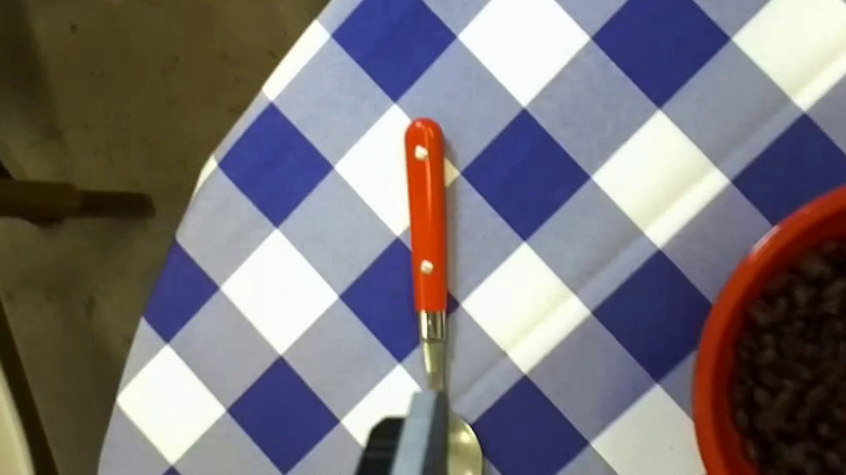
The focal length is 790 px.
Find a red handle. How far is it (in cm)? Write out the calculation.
Pixel: (421, 134)
Edge pixels: (423, 119), (429, 311)
Size in pixels = √((429 - 423)² + (311 - 119)²) = 192 px
Physical size ≈ 8.5 cm
Distance = focal length · physical size / size in pixels = 790 · 8.5 / 192 = 35.0 cm
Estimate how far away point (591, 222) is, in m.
0.346
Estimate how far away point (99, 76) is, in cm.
117.0
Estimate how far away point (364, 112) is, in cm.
35.8
